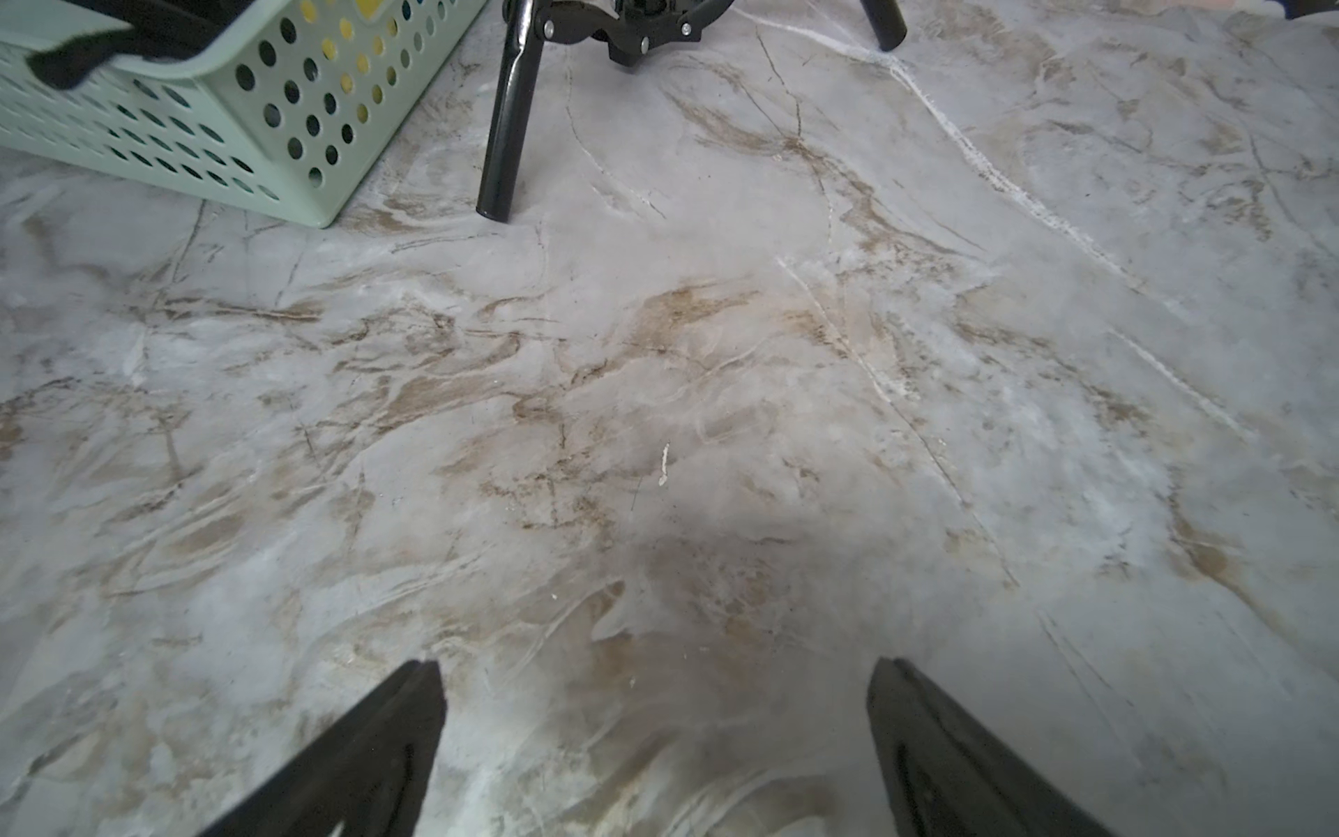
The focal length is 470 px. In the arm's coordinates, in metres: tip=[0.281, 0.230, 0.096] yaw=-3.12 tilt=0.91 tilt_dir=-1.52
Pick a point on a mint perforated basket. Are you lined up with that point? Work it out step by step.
Mint perforated basket: at (258, 126)
Where the gripper would land if lowered vertically: (669, 672)
Gap right in the picture ≈ -0.169 m
Gap up in the picture ≈ 0.187 m
Picture right, in the arm's axes = (cos(yaw), sin(yaw)) = (cos(-3.12), sin(-3.12)) = (-1.000, -0.022)
Picture up, in the arm's axes = (-sin(yaw), cos(yaw)) = (0.022, -1.000)
Move = gap right · picture right + gap up · picture up = -0.169 · (-1.000, -0.022) + 0.187 · (0.022, -1.000) = (0.173, -0.183) m
Target = tip + move = (0.281, 0.230) + (0.173, -0.183) = (0.454, 0.047) m
Distance to move = √(0.173² + (-0.183)²) = 0.252 m
Lined up (within 0.02 m)? 0.252 ≥ 0.02, so no
